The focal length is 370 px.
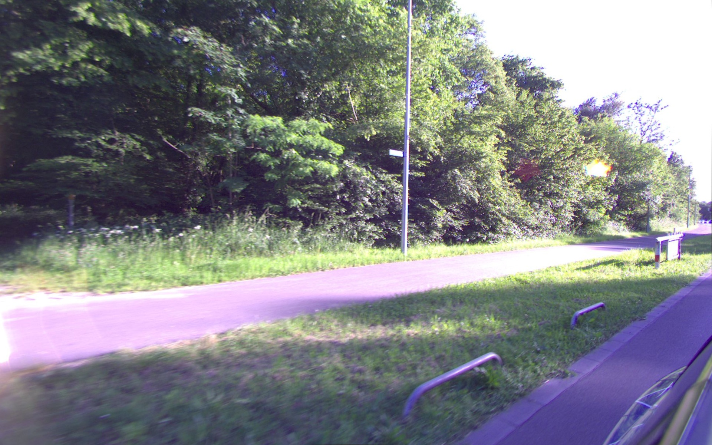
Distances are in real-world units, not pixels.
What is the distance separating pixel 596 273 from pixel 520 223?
783cm

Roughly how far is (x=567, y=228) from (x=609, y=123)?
60.3ft

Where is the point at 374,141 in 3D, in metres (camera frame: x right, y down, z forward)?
(0.84, -2.65, 13.19)

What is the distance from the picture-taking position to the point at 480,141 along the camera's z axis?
14467mm

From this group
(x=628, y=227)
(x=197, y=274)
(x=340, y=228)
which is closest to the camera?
(x=197, y=274)

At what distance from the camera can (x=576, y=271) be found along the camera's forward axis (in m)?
9.80

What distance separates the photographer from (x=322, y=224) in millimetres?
11278

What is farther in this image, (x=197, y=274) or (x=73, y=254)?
(x=73, y=254)

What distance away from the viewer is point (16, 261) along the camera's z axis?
823 centimetres

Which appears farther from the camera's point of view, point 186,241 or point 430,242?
point 430,242

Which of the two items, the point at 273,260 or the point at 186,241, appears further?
the point at 186,241

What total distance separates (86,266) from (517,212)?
14.9m

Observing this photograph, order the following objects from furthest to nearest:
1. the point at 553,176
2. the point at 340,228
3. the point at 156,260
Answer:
the point at 553,176 → the point at 340,228 → the point at 156,260

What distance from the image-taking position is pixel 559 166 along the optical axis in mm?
20728

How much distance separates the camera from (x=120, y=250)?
8845mm

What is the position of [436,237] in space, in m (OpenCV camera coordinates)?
(3.28, 0.70, 14.17)

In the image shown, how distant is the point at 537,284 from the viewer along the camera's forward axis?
7.92 meters

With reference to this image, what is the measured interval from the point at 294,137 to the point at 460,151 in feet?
24.0

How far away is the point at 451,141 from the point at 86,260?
12074mm

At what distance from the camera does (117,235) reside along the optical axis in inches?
411

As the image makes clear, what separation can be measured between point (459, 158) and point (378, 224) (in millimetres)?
4602

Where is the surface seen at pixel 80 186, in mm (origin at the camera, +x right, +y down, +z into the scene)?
(-8492, -955, 11545)

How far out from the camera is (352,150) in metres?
11.0
